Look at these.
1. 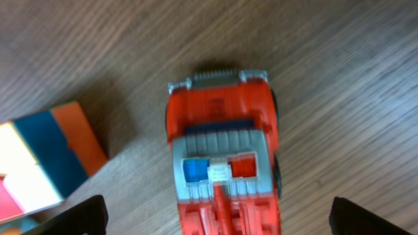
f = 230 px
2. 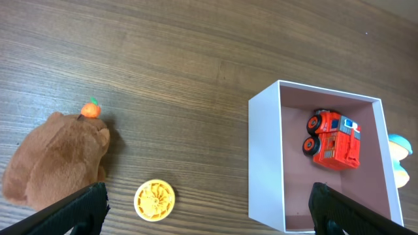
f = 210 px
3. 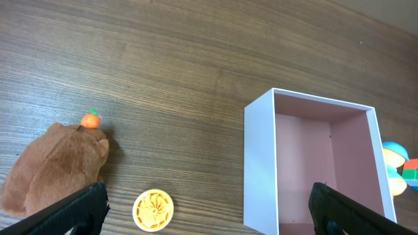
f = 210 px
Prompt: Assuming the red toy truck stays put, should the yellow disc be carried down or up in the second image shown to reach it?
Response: up

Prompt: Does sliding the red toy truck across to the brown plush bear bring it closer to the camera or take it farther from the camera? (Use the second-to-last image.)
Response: closer

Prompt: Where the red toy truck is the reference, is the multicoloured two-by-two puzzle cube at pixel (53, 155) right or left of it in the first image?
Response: left

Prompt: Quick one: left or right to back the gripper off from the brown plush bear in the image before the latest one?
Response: right

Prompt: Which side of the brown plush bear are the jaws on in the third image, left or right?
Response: right

